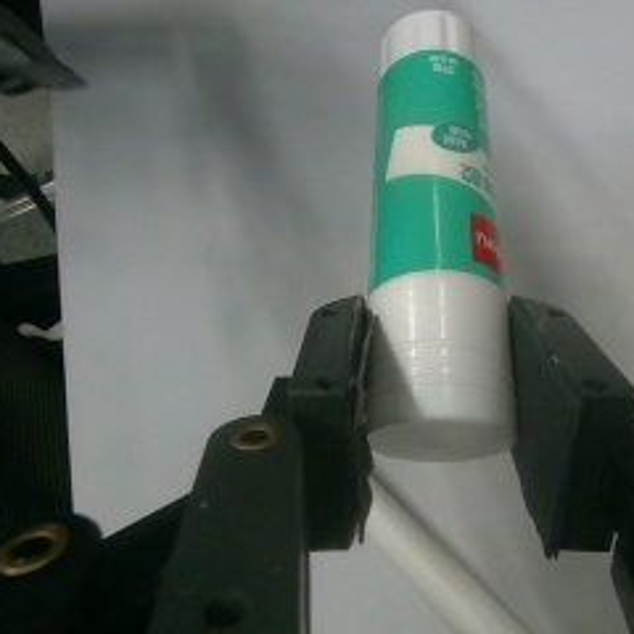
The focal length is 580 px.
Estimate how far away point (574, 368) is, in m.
0.070
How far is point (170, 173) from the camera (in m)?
0.263
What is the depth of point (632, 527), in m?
0.069
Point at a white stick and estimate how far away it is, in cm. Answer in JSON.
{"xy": [463, 600], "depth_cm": 14.6}
